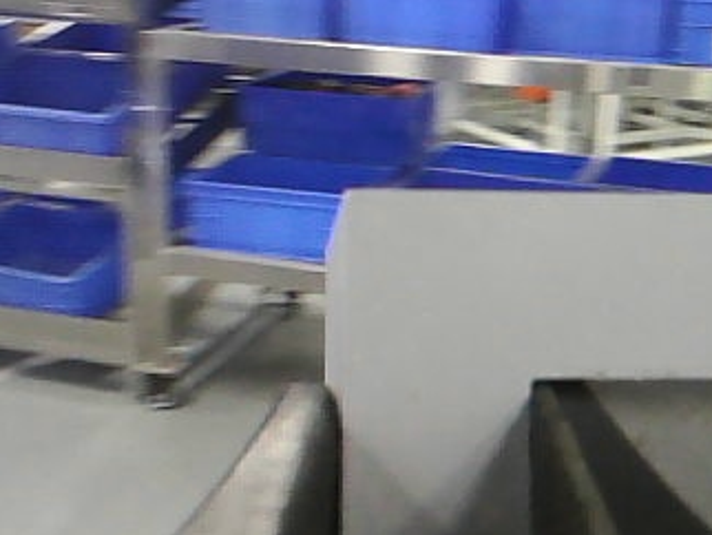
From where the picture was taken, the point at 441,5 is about 2.18 meters away.
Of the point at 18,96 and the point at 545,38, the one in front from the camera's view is the point at 545,38.
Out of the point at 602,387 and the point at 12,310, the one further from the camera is the point at 12,310.
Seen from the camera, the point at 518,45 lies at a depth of 2.21 meters.
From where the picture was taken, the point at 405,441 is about 0.12 meters away.
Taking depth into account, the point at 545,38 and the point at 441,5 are 0.22 meters apart.
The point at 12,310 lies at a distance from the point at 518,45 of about 1.41 meters.
